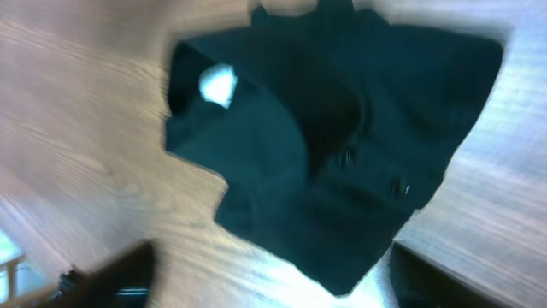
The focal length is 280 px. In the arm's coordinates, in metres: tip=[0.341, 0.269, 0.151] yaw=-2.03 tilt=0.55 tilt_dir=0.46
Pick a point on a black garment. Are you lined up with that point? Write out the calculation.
Black garment: pixel (331, 142)
Spot straight below the gripper: (349, 179)
Gap right in the image ≈ -0.016 m
Gap up in the image ≈ 0.029 m
Image right, in the arm's axes = (cos(yaw), sin(yaw)) = (cos(-2.03), sin(-2.03)) = (-0.443, -0.896)
Image up, in the arm's axes = (-sin(yaw), cos(yaw)) = (0.896, -0.443)
Move = gap right × image right + gap up × image up = -0.016 × (-0.443, -0.896) + 0.029 × (0.896, -0.443) = (0.033, 0.001) m
Goal = tip + move = (0.341, 0.269) + (0.033, 0.001) = (0.374, 0.270) m
Length of the move = √(0.033² + 0.001²) = 0.033 m
Lined up (within 0.02 m)? 0.033 ≥ 0.02, so no
